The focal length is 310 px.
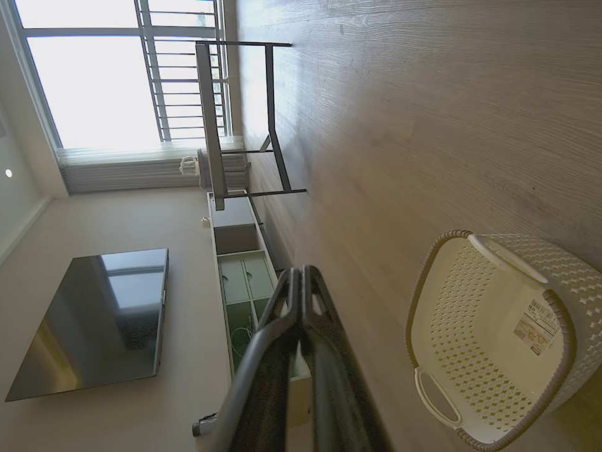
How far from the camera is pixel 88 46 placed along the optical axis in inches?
119.28

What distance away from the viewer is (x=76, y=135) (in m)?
3.386

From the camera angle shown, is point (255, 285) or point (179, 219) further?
point (179, 219)

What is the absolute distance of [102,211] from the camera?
2.993m

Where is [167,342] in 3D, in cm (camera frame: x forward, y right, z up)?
(180.8, -78.5, -68.2)

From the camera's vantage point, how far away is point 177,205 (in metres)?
3.151

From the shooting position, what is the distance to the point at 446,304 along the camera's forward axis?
54.5 centimetres

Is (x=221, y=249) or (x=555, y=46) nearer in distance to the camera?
(x=555, y=46)

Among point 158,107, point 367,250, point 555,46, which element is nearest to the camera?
point 555,46

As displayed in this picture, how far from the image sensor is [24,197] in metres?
3.001

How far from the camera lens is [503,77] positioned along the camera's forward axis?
508 millimetres

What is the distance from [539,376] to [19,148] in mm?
4233

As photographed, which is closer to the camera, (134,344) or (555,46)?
(555,46)

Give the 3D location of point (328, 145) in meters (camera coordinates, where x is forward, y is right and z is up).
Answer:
(1.285, 0.115, 0.333)

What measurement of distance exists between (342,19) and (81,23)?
3242 millimetres

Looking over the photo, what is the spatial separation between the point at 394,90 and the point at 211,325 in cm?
168.6

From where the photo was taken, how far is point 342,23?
1.064 m

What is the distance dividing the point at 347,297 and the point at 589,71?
1.006 metres

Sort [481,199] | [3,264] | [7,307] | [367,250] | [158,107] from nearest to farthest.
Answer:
[481,199], [367,250], [7,307], [3,264], [158,107]

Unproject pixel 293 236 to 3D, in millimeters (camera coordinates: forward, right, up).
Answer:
(1972, -50, -70)

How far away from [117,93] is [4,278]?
2145 mm

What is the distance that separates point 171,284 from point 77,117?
2.467 metres

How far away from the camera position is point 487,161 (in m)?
0.559
